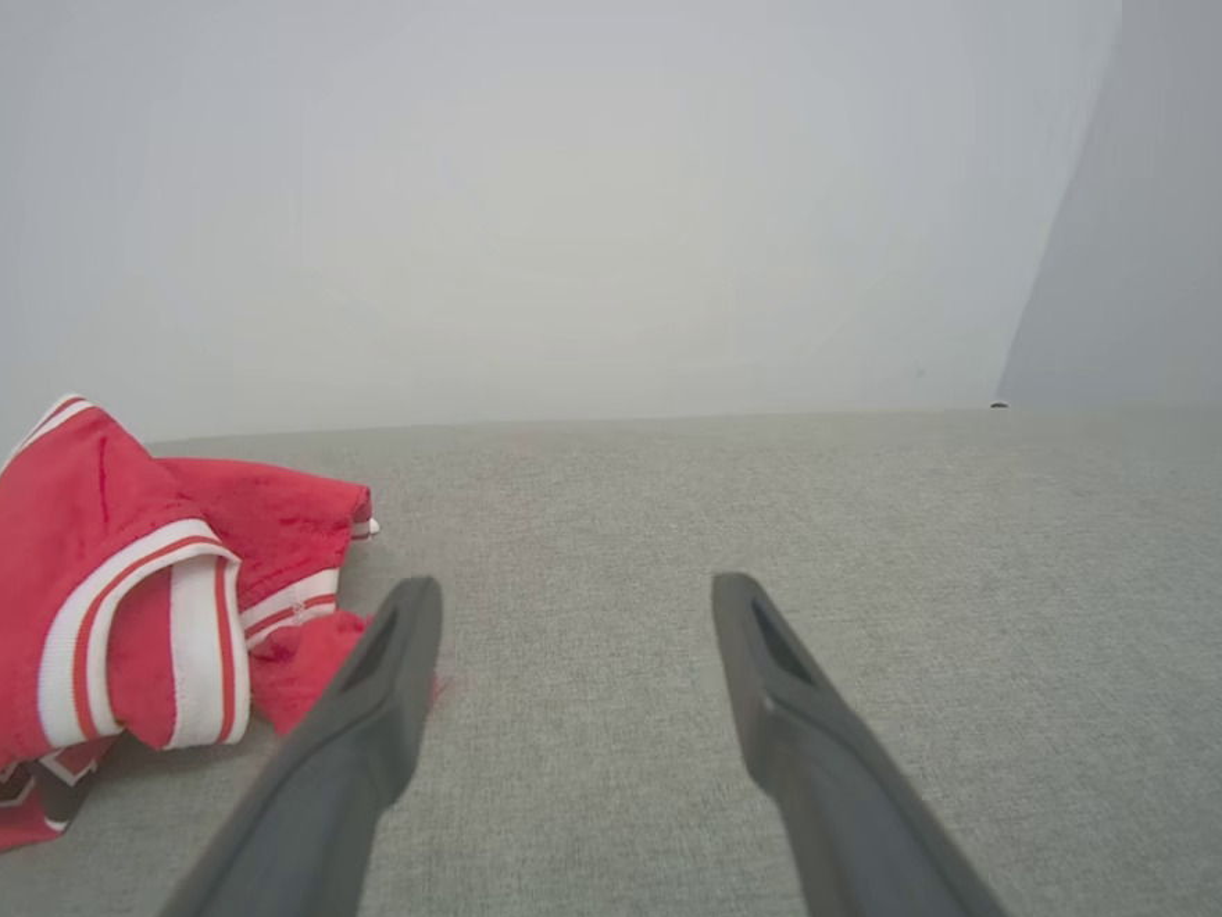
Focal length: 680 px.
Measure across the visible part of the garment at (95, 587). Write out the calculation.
Real span ≈ 13.1 cm
Endpoints: (14, 847), (140, 445)
Span in the image = √((140 - 14)² + (847 - 445)²) = 421 px
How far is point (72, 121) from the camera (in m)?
0.492
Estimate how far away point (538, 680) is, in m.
0.249
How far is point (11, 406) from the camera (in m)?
0.586
